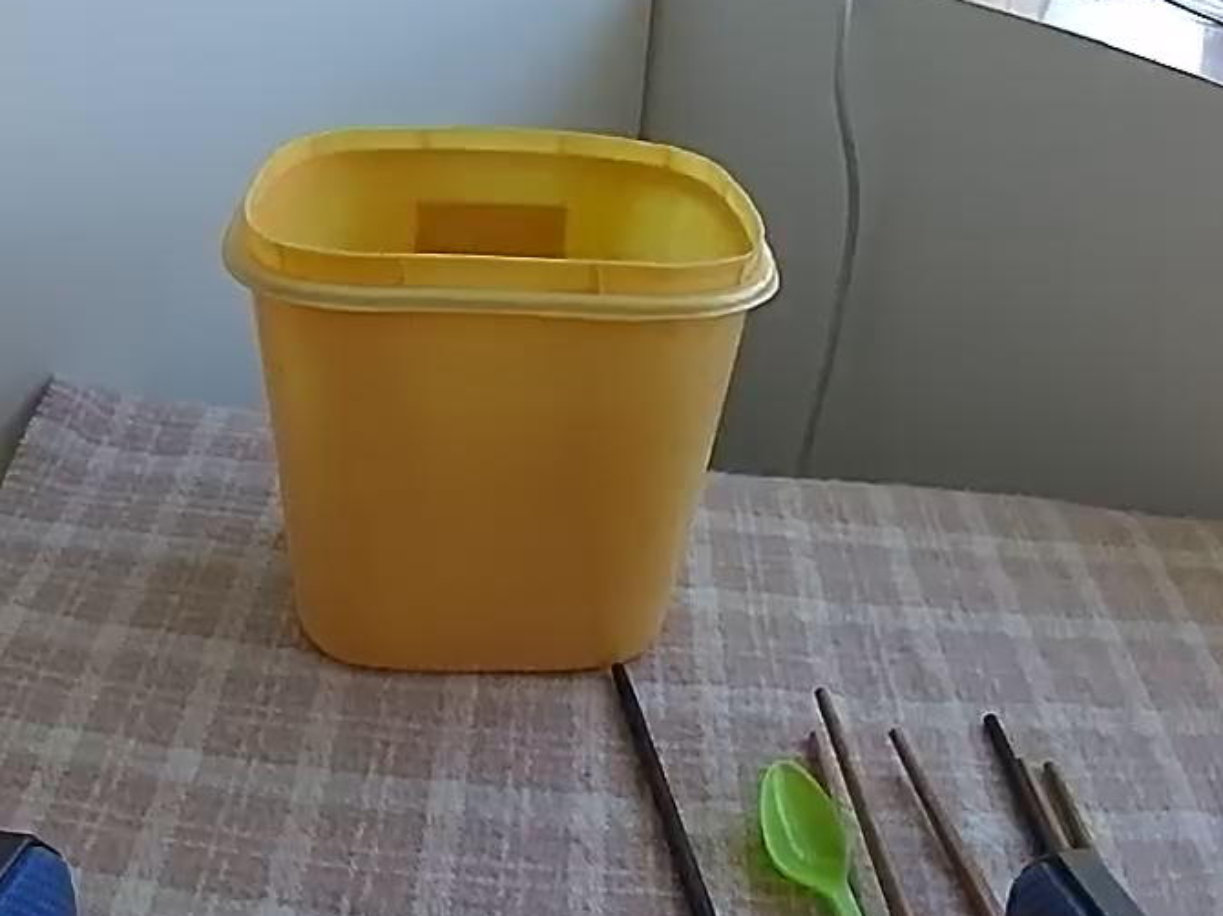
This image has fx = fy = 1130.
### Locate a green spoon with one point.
(807, 834)

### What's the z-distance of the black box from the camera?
No black box in view.

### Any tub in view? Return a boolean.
True

